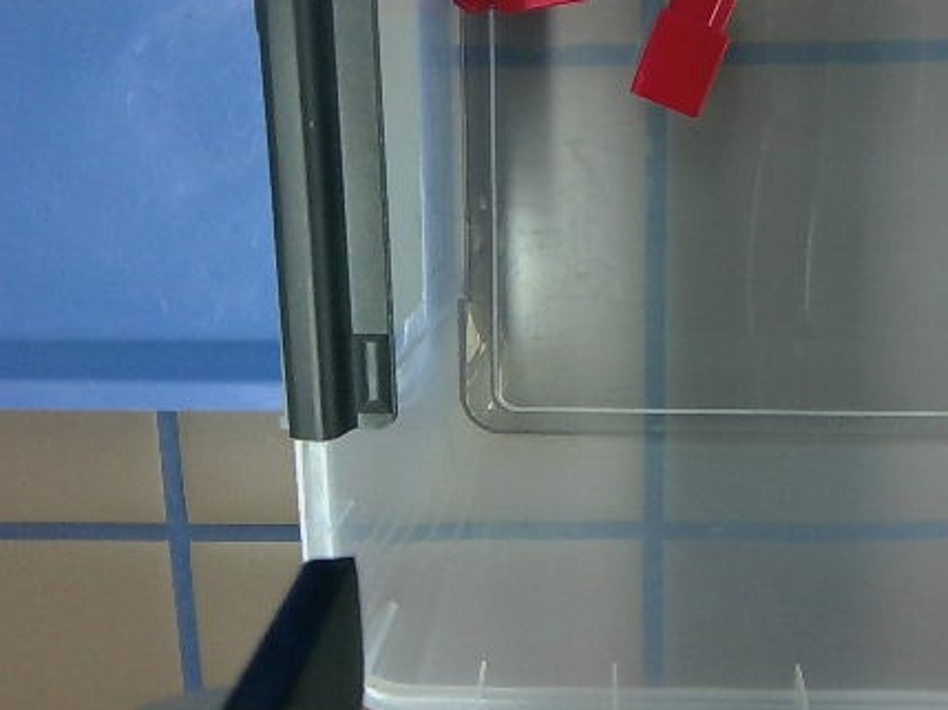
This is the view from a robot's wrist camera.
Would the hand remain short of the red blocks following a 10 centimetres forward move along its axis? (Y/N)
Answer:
Y.
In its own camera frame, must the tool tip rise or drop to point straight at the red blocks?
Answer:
Up.
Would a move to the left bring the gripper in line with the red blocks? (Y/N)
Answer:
N.
